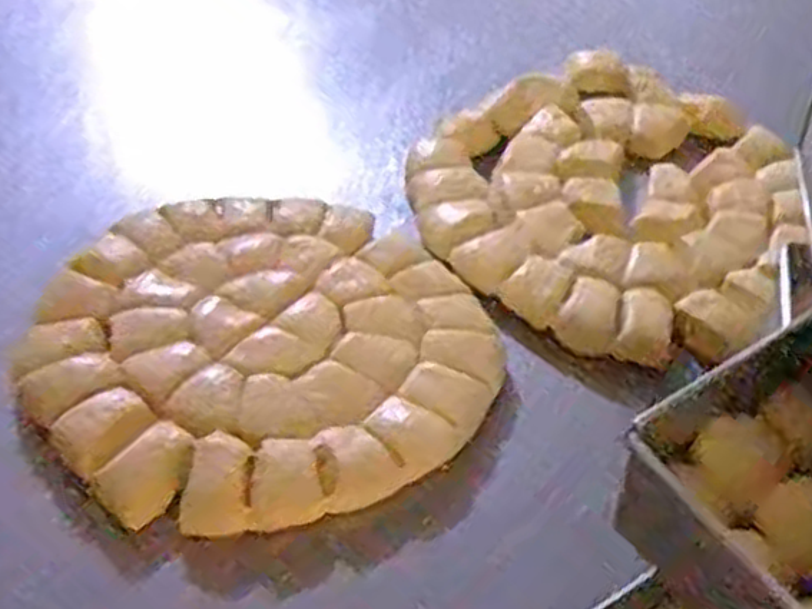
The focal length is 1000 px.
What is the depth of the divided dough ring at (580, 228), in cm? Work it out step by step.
Opposite edges: (410, 208), (802, 208)
Real size: about 29.7 cm
Size in pixels = 802 - 410 = 392 px
Depth = focal length * real size / size in pixels = 1000 * 29.7 / 392 = 75.8 cm
